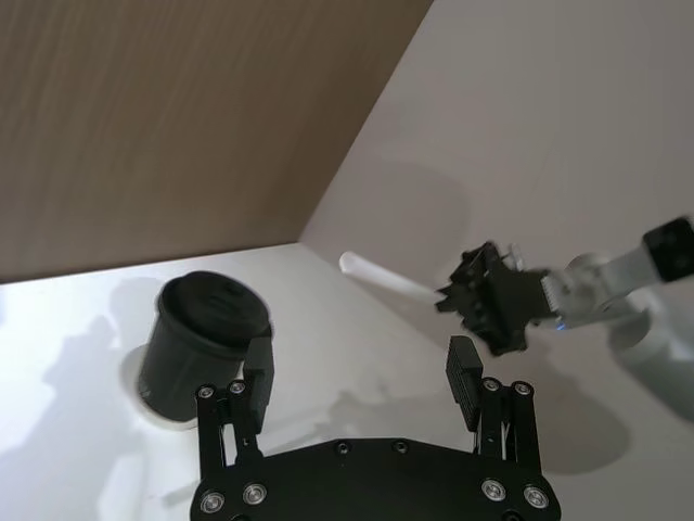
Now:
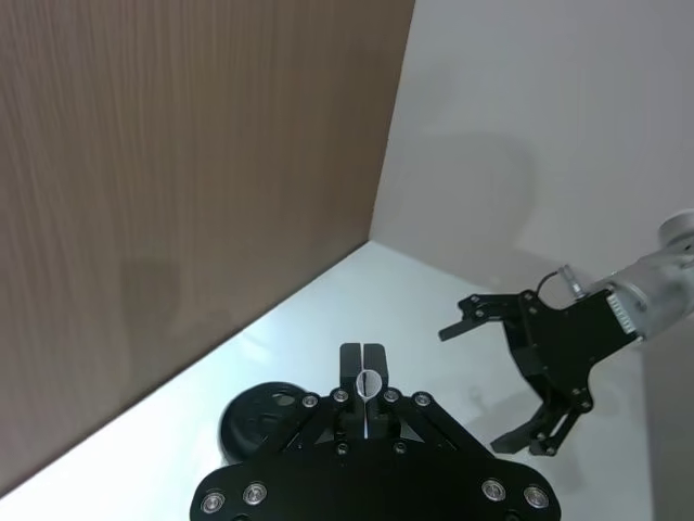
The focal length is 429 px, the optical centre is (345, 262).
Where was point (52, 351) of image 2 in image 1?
[28, 168]
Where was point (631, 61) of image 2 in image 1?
[601, 97]
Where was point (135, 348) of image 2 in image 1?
[103, 217]
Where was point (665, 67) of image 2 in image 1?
[625, 108]
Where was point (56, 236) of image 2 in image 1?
[82, 36]
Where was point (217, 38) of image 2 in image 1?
out of view
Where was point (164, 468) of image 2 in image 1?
[109, 342]
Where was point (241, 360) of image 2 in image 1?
hidden
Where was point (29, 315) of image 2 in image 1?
[23, 110]
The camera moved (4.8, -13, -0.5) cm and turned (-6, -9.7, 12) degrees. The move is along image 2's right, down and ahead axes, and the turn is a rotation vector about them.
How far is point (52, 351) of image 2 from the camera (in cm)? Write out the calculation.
Same point in image 1: (28, 168)
Lens distortion: small
Corrected for the turn = (28, 168) rotated by (6, 9.7, -12) degrees = (108, 188)
Shift in y = 188 - 351 = -163 px
Pixels from centre = 188 - 262 = -74 px
Depth = (focal length * move down - pixels from centre * move ahead) / shift = (429 * (-13) - (-74) * (-0.5)) / (-163) = (-5577 - 37) / (-163) = -5614 / (-163) = 34.4 cm
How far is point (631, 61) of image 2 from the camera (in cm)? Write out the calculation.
Same point in image 1: (601, 97)
Lens distortion: small
Corrected for the turn = (601, 97) rotated by (6, 9.7, -12) degrees = (676, -51)
Shift in y = -51 - 61 = -112 px
Pixels from centre = -51 - 262 = -313 px
Depth = (focal length * move down - pixels from centre * move ahead) / shift = (429 * (-13) - (-313) * (-0.5)) / (-112) = (-5577 - 156.5) / (-112) = -5733.5 / (-112) = 51.2 cm
